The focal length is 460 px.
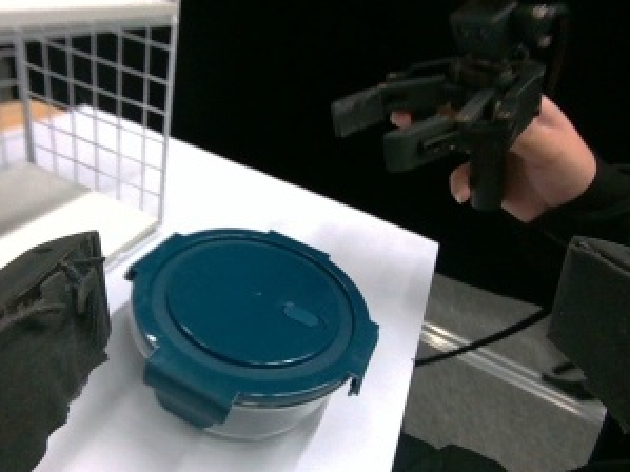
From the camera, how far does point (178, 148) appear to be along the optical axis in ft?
1.879

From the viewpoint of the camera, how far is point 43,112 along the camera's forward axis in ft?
1.919

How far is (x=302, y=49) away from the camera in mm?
1107

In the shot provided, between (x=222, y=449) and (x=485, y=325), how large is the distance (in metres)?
1.372

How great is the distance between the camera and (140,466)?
0.805 ft

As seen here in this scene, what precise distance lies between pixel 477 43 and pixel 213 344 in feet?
0.859

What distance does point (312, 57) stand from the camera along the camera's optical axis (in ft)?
3.635

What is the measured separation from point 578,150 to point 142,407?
0.358 meters

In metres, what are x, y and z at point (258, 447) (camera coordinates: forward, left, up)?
(0.274, 0.035, -0.128)

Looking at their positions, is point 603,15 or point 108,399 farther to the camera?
point 603,15

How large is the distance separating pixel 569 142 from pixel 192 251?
0.939 feet

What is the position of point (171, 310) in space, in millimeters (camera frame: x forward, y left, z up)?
(253, 81, -42)

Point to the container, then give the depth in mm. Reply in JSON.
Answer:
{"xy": [249, 325], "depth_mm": 260}

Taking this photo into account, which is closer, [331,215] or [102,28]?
[102,28]

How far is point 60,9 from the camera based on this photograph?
230 mm

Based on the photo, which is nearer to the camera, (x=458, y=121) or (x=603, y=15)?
(x=458, y=121)

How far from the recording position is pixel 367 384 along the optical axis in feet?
1.107

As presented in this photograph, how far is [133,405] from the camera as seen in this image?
0.273 m
